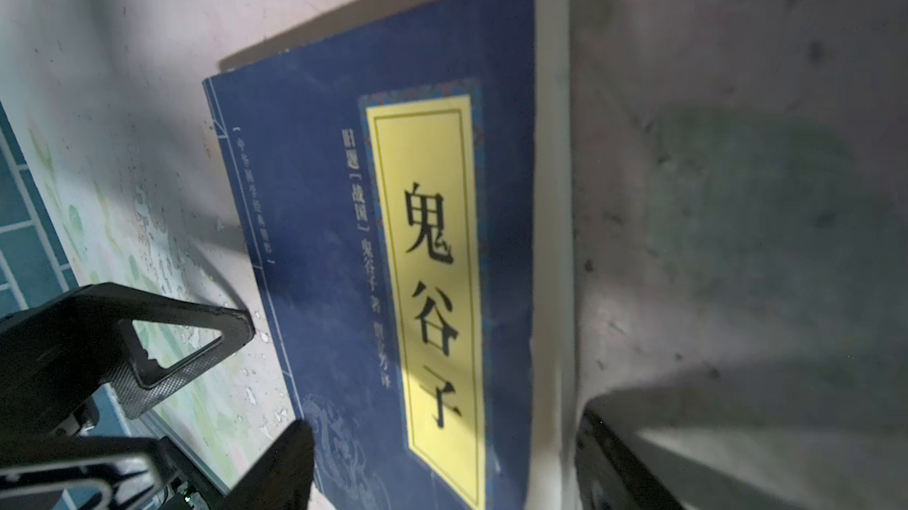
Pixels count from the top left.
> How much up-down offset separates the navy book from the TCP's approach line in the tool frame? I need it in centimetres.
According to the wrist camera, the navy book sits relative to the claw's center line at 6.8 centimeters up.
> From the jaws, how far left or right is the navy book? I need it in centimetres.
Compared with the fingertips, the navy book sits off to the side by 0.9 centimeters to the left.
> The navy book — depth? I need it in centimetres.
The distance from the camera to the navy book is 7.9 centimeters.
